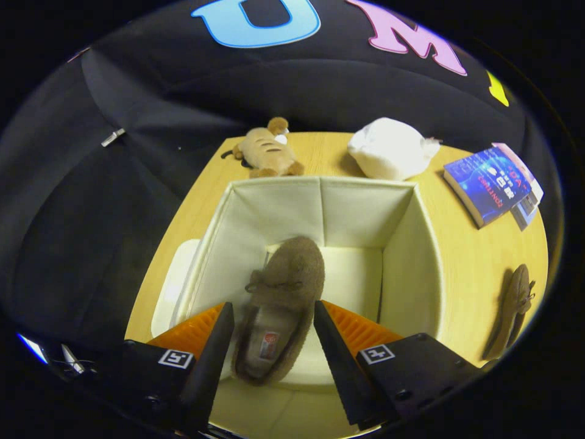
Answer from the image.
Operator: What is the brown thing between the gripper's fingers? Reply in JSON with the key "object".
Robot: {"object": "shoe"}
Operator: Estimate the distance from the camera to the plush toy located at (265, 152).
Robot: ~41.3 cm
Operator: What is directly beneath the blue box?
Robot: The wooden table
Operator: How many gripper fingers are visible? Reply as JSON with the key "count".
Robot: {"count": 2}
